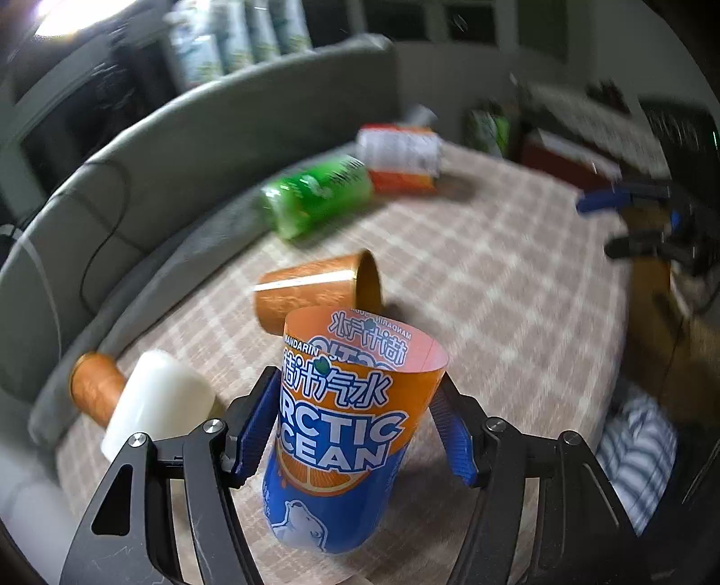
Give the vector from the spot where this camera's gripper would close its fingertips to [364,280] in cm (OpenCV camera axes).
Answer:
(0.7, -5.0, 8.6)

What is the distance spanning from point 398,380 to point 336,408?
2.0 centimetres

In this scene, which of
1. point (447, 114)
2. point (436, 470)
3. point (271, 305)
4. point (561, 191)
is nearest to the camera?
point (436, 470)

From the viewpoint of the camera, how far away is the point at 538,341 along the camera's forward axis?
0.187 m

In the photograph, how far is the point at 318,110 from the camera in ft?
1.082

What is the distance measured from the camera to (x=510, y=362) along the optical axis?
0.183 m

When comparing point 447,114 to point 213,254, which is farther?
point 447,114

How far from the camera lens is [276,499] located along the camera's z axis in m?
0.086

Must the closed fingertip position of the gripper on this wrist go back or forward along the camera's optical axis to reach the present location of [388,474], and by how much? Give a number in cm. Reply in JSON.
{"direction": "back", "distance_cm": 4.4}

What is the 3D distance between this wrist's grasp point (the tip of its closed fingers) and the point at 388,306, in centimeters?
11.3

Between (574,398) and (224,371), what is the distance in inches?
11.49

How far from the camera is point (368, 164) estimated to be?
29.4cm

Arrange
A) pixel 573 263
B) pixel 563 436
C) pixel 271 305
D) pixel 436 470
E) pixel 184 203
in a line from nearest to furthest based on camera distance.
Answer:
pixel 563 436
pixel 436 470
pixel 271 305
pixel 573 263
pixel 184 203

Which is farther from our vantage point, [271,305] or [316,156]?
[316,156]

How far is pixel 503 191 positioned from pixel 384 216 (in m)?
0.170

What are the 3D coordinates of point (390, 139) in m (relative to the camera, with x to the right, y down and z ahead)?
(0.040, -0.184, 0.279)

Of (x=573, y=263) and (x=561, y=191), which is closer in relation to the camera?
(x=573, y=263)

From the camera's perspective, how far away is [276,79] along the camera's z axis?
0.259 metres

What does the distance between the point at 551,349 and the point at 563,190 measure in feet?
0.901

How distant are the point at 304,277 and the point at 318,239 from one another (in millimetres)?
130

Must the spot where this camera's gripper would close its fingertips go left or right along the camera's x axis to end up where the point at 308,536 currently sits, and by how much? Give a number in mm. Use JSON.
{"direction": "left", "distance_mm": 18}

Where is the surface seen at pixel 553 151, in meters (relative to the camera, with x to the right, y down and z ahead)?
(0.506, -0.380, 0.497)

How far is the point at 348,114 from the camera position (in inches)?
14.39

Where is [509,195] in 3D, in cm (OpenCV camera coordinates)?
(20.2, -13.7, 30.5)

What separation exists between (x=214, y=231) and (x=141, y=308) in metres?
0.126

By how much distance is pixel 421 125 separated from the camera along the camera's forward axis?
1.267ft

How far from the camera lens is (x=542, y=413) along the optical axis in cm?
15.4
